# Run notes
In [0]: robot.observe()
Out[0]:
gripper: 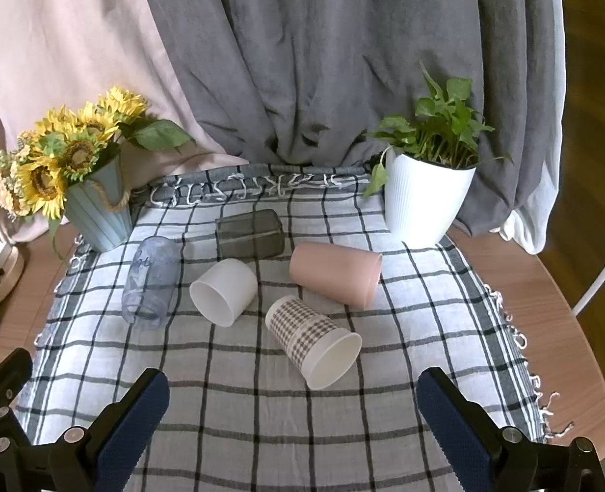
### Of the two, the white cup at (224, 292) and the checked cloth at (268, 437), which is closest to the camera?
The checked cloth.

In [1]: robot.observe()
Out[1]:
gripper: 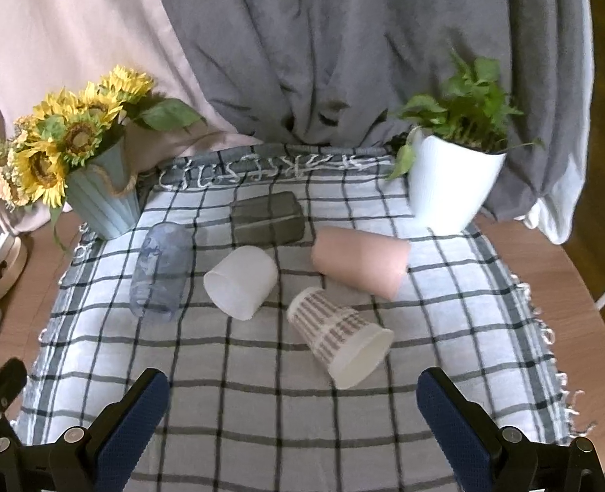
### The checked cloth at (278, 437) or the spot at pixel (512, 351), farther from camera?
The spot at pixel (512, 351).

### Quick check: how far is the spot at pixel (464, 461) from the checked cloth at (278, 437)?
22.7 cm.

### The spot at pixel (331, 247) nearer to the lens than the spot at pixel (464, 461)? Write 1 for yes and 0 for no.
0

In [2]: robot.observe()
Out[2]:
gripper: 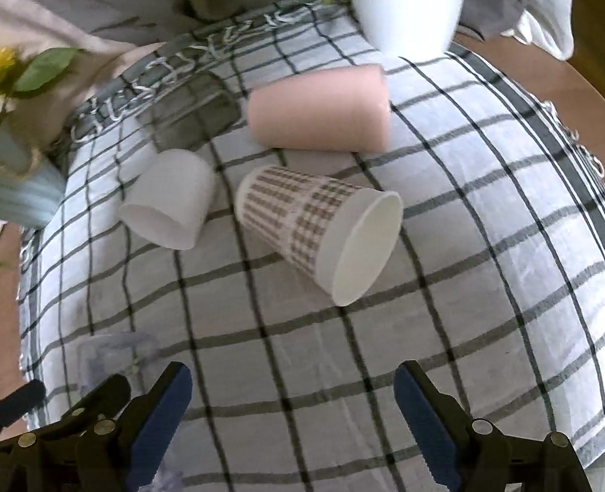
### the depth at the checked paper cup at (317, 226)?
15.4 cm.

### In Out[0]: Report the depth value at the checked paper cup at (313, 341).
27.4 cm.

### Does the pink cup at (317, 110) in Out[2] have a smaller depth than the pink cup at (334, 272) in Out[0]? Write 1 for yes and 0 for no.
1

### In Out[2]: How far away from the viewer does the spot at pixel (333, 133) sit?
21.2 cm.

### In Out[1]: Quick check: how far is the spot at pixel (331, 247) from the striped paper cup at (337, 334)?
11.6 cm.

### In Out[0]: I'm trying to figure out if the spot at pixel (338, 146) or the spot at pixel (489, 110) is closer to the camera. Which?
The spot at pixel (489, 110).

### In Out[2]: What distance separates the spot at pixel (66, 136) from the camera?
35.9 cm.

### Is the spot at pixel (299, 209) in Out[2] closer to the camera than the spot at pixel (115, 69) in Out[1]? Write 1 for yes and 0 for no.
1

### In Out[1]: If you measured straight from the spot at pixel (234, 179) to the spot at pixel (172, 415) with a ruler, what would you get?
40.8 cm.

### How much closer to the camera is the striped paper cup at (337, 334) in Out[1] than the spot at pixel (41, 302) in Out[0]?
13.2 cm.

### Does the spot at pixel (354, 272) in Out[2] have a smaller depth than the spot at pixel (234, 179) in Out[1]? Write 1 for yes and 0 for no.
1

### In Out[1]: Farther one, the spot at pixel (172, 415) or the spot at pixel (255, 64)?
The spot at pixel (255, 64).

